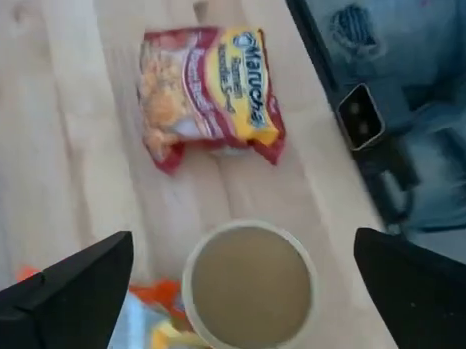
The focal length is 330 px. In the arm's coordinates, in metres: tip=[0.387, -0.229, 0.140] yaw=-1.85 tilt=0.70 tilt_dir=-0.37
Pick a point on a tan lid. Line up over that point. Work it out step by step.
Tan lid: pixel (250, 285)
Spot straight below the gripper: (231, 251)
Offset right in the picture ≈ 0.007 m
Offset up in the picture ≈ -0.015 m
Picture right, in the arm's axes = (cos(yaw), sin(yaw)) = (cos(-1.85), sin(-1.85)) = (-0.276, -0.961)
Picture up, in the arm's axes = (-sin(yaw), cos(yaw)) = (0.961, -0.276)
Move = offset right × picture right + offset up × picture up = 0.007 × (-0.276, -0.961) + (-0.015) × (0.961, -0.276) = (-0.016, -0.003) m
Target = tip + move = (0.387, -0.229) + (-0.016, -0.003) = (0.371, -0.232) m
Length of the move = √((-0.016)² + (-0.003)²) = 0.016 m
Lined up to begin with (within 0.02 m)? 0.016 < 0.02, so yes
